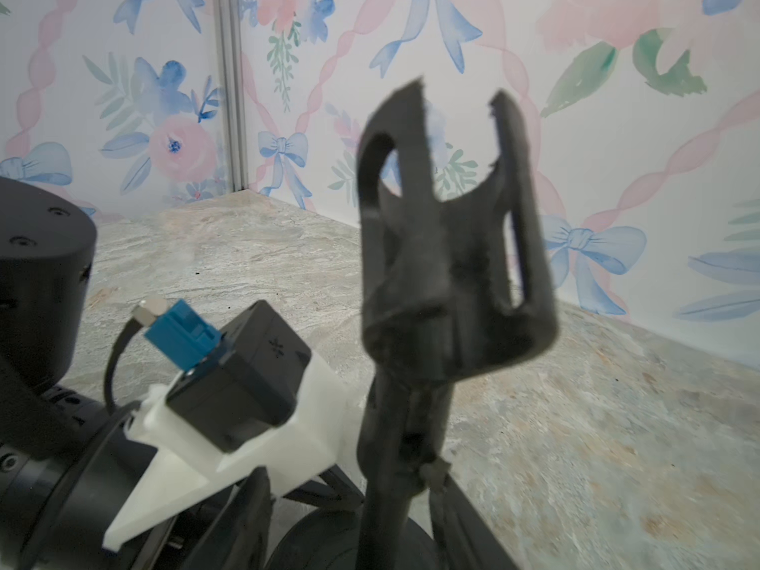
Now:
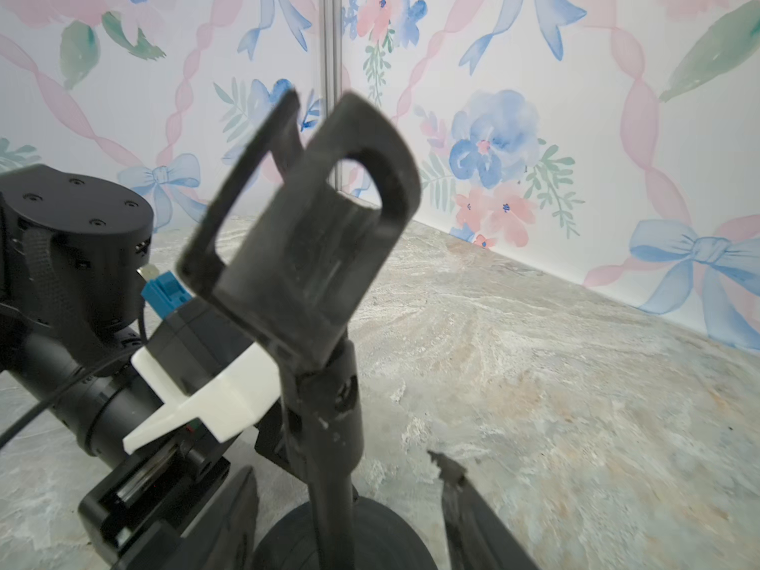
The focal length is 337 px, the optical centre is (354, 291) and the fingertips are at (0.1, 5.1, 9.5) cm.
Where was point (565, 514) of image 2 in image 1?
[533, 483]
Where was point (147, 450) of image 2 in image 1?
[140, 539]
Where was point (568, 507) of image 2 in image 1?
[533, 475]
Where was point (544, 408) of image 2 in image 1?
[492, 390]
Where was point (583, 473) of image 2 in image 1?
[535, 441]
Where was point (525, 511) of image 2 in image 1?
[503, 489]
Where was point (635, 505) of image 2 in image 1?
[577, 459]
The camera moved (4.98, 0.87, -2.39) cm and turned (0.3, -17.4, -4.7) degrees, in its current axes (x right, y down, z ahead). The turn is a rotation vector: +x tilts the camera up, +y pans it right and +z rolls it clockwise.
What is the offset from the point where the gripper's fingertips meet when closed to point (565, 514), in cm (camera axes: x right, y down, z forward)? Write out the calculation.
Same point in image 1: (533, 483)
Lens distortion: small
With the camera's turn undone = (533, 483) rotated by (-0.3, 17.4, 4.7) degrees = (673, 556)
Disparity in x = 673 - 565 = 108 px
Pixels from centre = 673 - 354 = 319 px
Depth = (focal length * move right - pixels from centre * move ahead) / disparity = (337 * 4.98 - 319 * (-2.39)) / 108 = (1678.26 - (-762.41)) / 108 = 2440.67 / 108 = 22.6 cm
Right of the camera ~ 14.2 cm
Down from the camera ~ 14.0 cm
Offset = (right, down, depth) - fingertips = (14.2, 14.0, 22.6) - (0.1, 5.1, 9.5) = (14.1, 8.9, 13.1) cm
Between the fingers? no
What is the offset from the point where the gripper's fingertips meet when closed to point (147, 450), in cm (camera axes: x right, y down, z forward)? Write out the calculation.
Same point in image 1: (140, 539)
Lens distortion: small
With the camera's turn undone = (140, 539) rotated by (-0.3, 17.4, 4.7) degrees = (247, 496)
Disparity in x = 247 - 147 = 100 px
Pixels from centre = 247 - 354 = -107 px
Depth = (focal length * move right - pixels from centre * move ahead) / disparity = (337 * 4.98 - (-107) * (-2.39)) / 100 = (1678.26 - 255.73) / 100 = 1422.53 / 100 = 14.2 cm
Right of the camera ~ -8.7 cm
Down from the camera ~ 6.2 cm
Offset = (right, down, depth) - fingertips = (-8.7, 6.2, 14.2) - (0.1, 5.1, 9.5) = (-8.8, 1.1, 4.7) cm
Between the fingers? no
